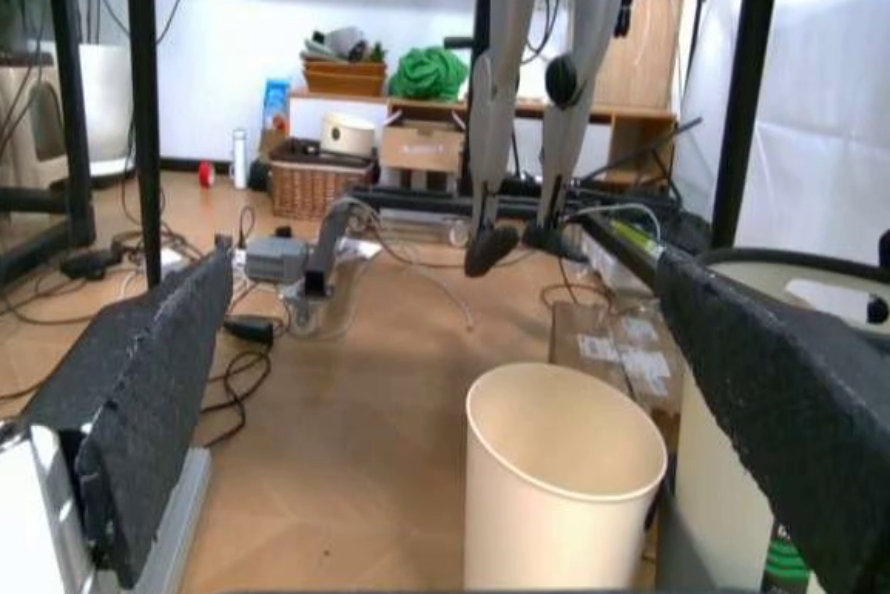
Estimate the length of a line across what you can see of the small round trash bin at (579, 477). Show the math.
True span ≈ 21.0 cm
Edges: (468, 476), (661, 478)
Span in the image = sqrt((661 - 468)^2 + (478 - 476)^2) = 193 px
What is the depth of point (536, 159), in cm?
232.1
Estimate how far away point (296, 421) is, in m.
1.019
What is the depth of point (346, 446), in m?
0.961
